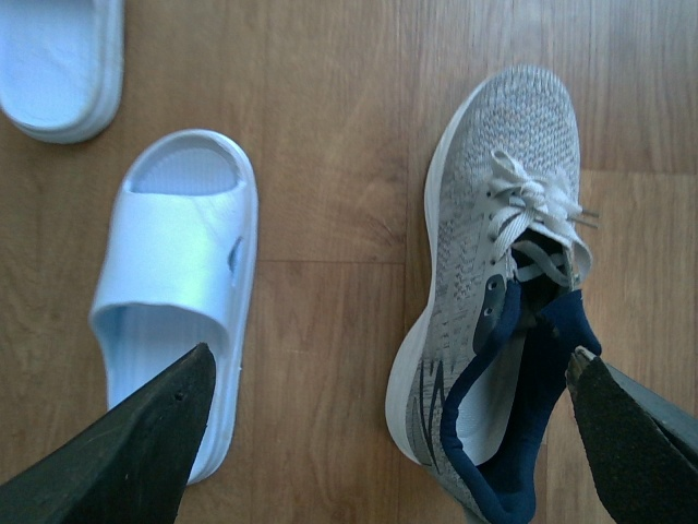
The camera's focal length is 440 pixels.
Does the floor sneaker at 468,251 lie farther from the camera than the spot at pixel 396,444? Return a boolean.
false

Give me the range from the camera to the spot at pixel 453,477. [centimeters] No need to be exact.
21 centimeters or so.

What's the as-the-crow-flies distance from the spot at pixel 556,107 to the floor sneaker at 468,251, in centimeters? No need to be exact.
I get 11 centimeters.

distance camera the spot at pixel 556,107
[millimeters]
Close to 260 millimeters.

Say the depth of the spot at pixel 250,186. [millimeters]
Depth: 305 millimeters.

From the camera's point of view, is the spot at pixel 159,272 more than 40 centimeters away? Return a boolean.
false

